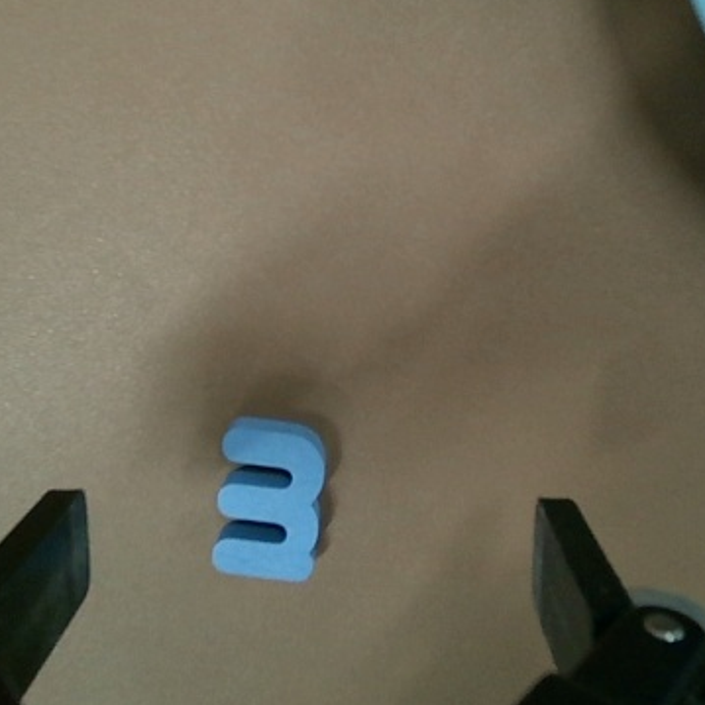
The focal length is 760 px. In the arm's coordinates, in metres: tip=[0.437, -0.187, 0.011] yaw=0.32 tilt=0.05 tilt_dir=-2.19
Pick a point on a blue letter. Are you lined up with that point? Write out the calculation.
Blue letter: at (266, 499)
Spot straight below the gripper: (316, 510)
Offset right in the image ≈ -0.012 m
Offset up in the image ≈ 0.003 m
Image right, in the arm's axes = (cos(yaw), sin(yaw)) = (cos(0.32), sin(0.32)) = (0.949, 0.315)
Image up, in the arm's axes = (-sin(yaw), cos(yaw)) = (-0.315, 0.949)
Move = offset right × image right + offset up × image up = -0.012 × (0.949, 0.315) + 0.003 × (-0.315, 0.949) = (-0.012, -0.001) m
New position = tip + move = (0.437, -0.187) + (-0.012, -0.001) = (0.425, -0.188) m
Distance to move = √((-0.012)² + (-0.001)²) = 0.012 m
Lined up (within 0.02 m)? 0.012 < 0.02, so yes
